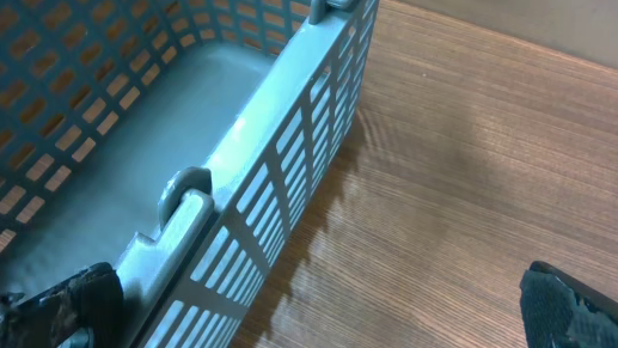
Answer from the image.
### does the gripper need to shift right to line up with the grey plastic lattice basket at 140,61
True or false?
False.

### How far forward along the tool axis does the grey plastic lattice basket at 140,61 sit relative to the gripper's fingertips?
35.0cm.

